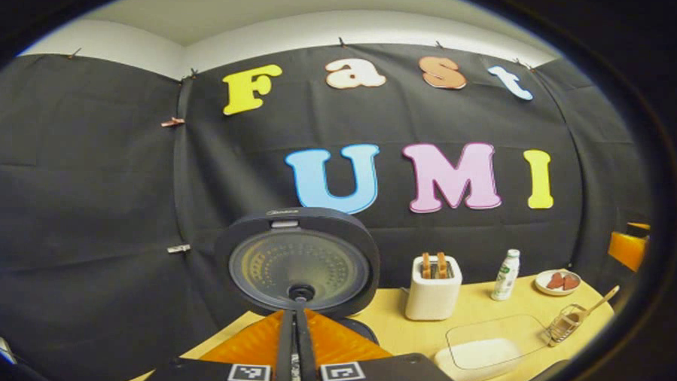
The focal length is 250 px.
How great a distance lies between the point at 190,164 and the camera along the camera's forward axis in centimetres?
94.4

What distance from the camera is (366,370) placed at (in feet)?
0.169

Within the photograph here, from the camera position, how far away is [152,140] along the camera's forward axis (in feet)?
2.659

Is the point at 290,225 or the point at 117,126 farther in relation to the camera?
the point at 117,126

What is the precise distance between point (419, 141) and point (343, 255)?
2.233 ft

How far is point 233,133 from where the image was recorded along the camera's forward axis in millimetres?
935

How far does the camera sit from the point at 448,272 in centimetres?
55.8

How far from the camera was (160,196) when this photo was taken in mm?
822

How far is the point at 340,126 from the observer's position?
88.4cm

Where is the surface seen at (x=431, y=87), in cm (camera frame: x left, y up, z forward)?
(-39.2, 47.1, 84.6)

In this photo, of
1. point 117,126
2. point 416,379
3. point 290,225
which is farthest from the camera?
point 117,126

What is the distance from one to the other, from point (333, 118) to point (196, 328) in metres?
1.251

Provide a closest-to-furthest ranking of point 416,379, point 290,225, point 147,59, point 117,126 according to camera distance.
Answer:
point 416,379 < point 290,225 < point 117,126 < point 147,59

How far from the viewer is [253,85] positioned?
933mm

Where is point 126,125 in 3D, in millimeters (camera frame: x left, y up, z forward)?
(844, 350, 677)

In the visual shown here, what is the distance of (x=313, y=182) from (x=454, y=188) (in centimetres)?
52.3

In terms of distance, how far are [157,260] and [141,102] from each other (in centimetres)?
82.4

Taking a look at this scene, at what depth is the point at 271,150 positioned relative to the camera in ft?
2.971

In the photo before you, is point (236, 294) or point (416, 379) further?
point (236, 294)

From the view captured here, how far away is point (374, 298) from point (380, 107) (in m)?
0.780

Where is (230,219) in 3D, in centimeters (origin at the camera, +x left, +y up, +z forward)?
(44.0, -13.0, 90.0)

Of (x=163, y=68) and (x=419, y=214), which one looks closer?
(x=419, y=214)

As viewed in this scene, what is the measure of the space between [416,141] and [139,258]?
1186 mm
